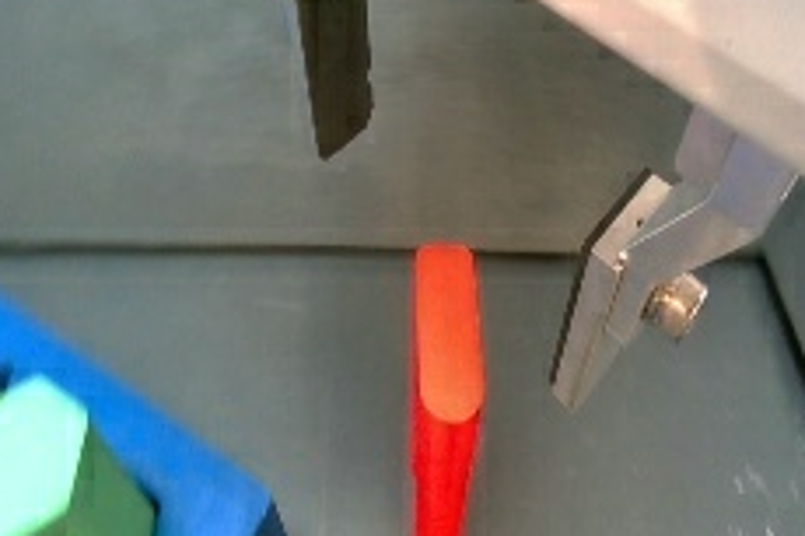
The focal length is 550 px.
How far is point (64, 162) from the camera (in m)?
0.303
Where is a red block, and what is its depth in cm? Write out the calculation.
Pixel: (446, 366)
Edge pixels: (414, 408), (481, 408)
Size in the image = 481 - 414 = 67 px
True size: about 2.0 cm
Depth = focal length * true size / size in the image = 550 * 2.0 / 67 = 16.4 cm
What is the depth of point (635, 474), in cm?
26.4
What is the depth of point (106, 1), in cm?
28.9
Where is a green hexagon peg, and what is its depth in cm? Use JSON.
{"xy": [61, 516], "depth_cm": 14.7}
